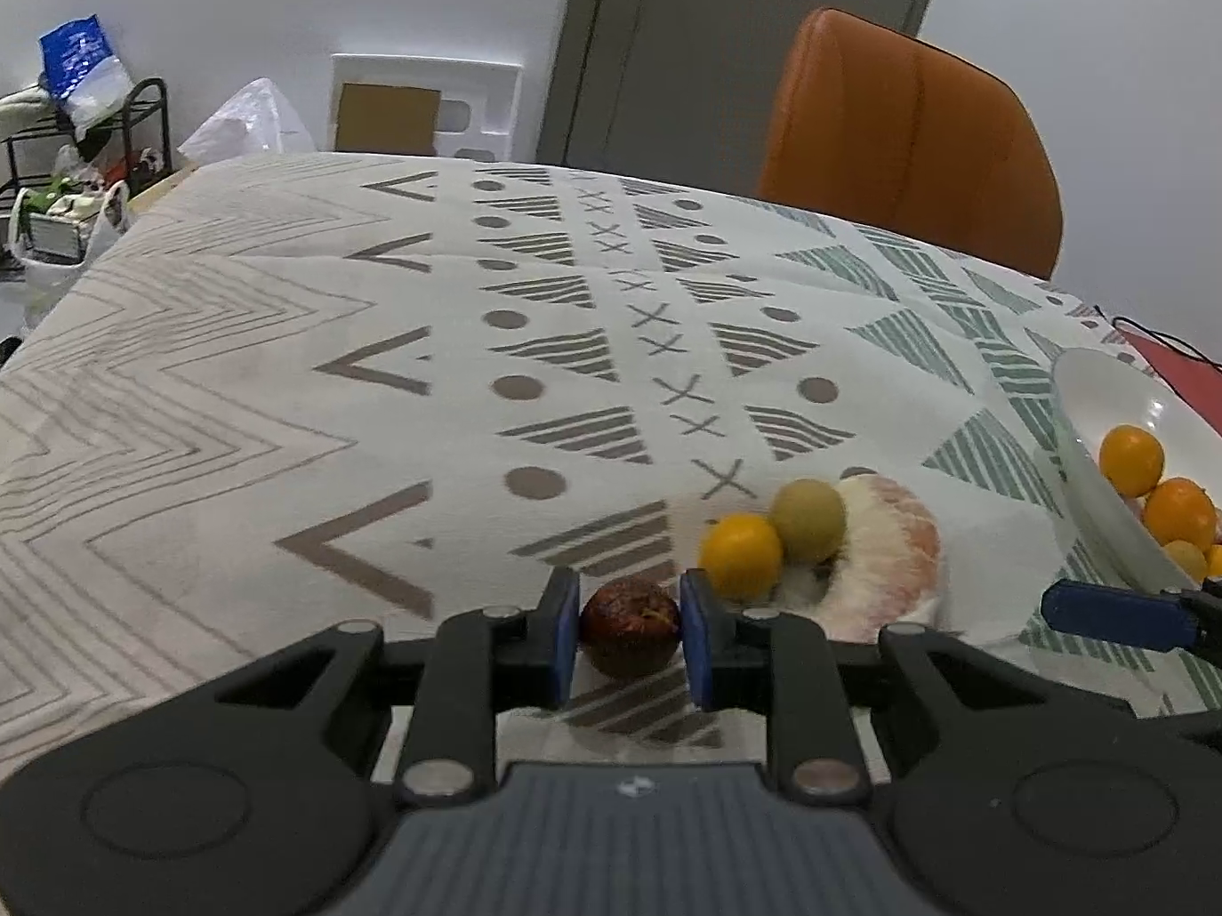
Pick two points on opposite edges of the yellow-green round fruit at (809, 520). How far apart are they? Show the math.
Physical size ≈ 2.7 cm
Edges: (793, 481), (826, 560)
Size in pixels = √((826 − 793)² + (560 − 481)²) = 86 px
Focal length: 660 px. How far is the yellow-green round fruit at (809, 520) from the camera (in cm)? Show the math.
Depth = focal length × physical size ÷ size in pixels = 660 × 2.7 ÷ 86 = 20.7 cm
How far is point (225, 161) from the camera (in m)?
0.340
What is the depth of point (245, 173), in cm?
32.8
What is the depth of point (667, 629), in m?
0.129
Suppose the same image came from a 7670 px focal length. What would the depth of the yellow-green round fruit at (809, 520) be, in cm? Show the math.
Depth = focal length × physical size ÷ size in pixels = 7670 × 2.7 ÷ 86 = 240.8 cm
